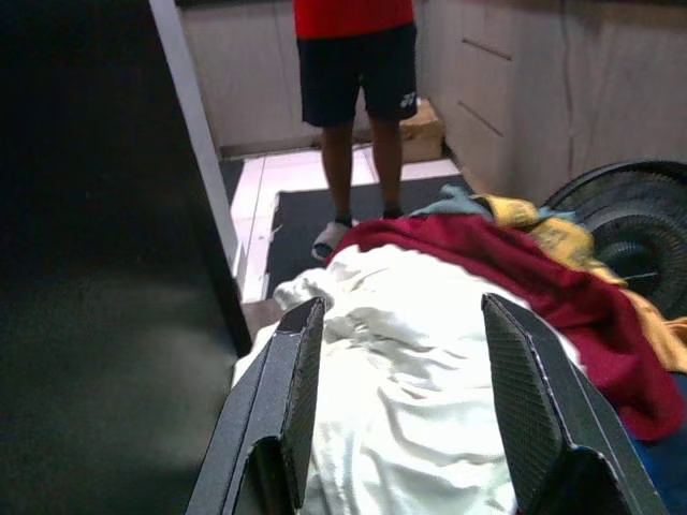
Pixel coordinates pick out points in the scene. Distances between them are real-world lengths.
- straight-line distance the spot at x=505, y=417 to the spot at x=379, y=378: 21.9 cm.
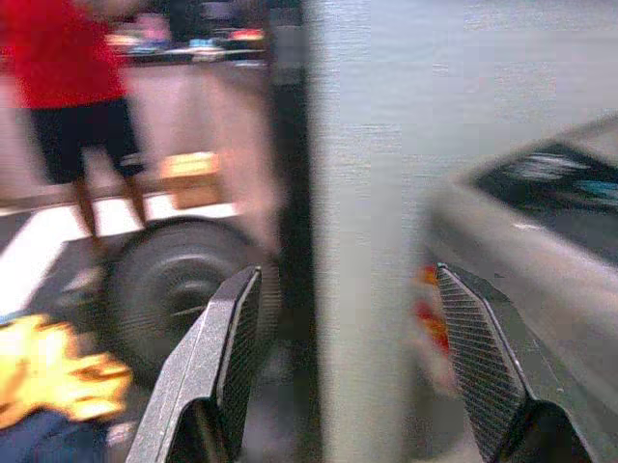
- straight-line distance the spot at x=373, y=90 to the spot at x=332, y=40: 7.0 cm.
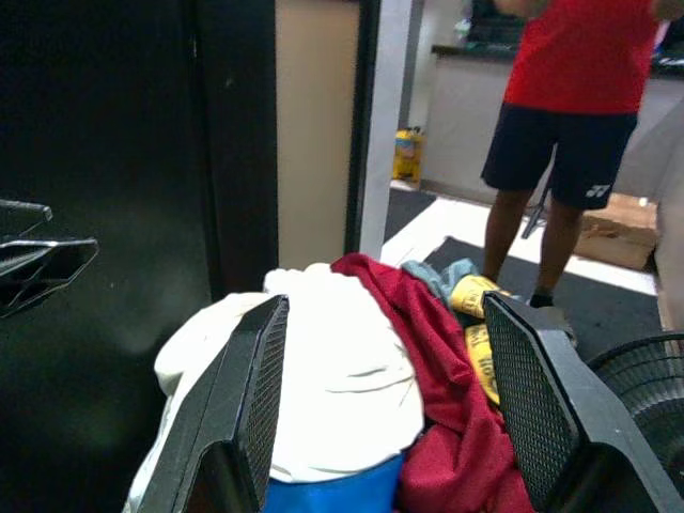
- straight-line distance the spot at x=578, y=432 to the spot at x=585, y=34: 129.0 cm.
